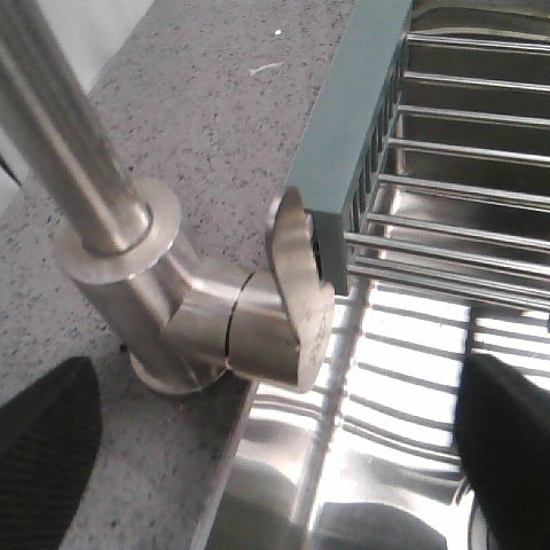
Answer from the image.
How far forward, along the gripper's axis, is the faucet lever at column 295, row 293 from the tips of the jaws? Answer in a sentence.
Ignoring sideways offset, the faucet lever at column 295, row 293 is ahead of the fingertips along the tool axis by 2.4 inches.
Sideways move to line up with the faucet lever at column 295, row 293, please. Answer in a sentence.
To be in line with the faucet lever at column 295, row 293, the fingertips should slide 0.2 inches to the right.
